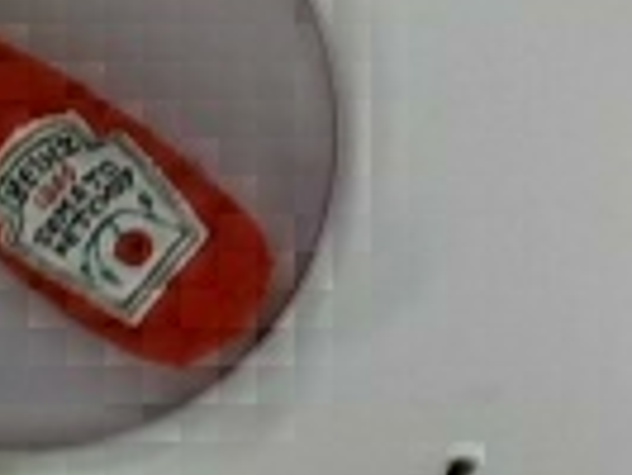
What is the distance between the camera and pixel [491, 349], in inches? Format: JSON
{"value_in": 21.9}
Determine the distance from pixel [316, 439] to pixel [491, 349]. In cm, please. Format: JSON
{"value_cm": 7.6}
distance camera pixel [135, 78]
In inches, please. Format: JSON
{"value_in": 22.1}
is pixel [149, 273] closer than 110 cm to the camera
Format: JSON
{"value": true}
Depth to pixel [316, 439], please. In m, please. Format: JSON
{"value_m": 0.561}
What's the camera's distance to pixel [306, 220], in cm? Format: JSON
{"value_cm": 55.2}
